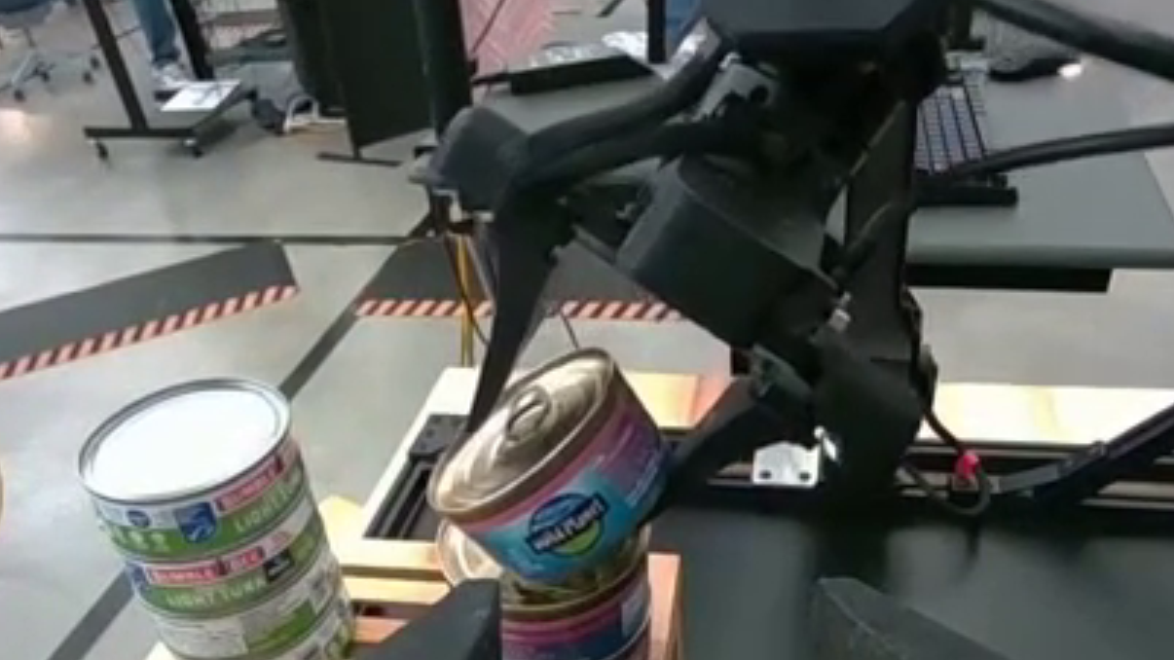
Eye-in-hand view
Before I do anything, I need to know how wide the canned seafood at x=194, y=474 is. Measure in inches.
3.0 inches
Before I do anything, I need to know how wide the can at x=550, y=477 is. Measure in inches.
3.0 inches
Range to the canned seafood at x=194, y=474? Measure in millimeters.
367 millimeters
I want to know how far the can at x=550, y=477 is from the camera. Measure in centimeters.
32.9 centimeters
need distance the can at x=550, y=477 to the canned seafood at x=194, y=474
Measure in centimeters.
14.5 centimeters
